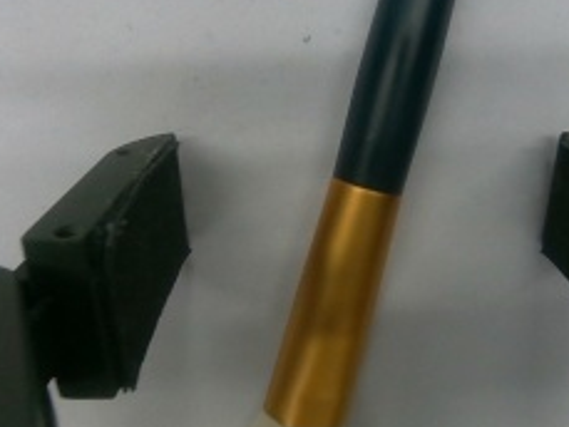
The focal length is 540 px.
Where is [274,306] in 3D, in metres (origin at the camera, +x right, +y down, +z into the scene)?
(-0.002, 0.018, 0.106)

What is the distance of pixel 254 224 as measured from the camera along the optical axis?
0.336 ft

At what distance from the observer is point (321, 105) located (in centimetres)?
9.6

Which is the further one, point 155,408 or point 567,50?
point 155,408

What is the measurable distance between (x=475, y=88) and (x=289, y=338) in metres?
0.056

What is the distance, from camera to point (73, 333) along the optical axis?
66 millimetres

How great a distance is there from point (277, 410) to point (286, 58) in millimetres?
64

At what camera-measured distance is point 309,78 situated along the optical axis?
0.095 metres

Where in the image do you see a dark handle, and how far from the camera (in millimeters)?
[411,26], 84 millimeters

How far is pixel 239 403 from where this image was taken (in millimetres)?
111

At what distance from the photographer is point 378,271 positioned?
9.5cm

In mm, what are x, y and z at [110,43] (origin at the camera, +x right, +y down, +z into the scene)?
(-31, -30, 97)

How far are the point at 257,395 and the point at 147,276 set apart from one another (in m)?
0.045

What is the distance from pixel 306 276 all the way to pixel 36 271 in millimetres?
46

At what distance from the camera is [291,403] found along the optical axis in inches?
3.89

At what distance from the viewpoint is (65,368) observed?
0.068m
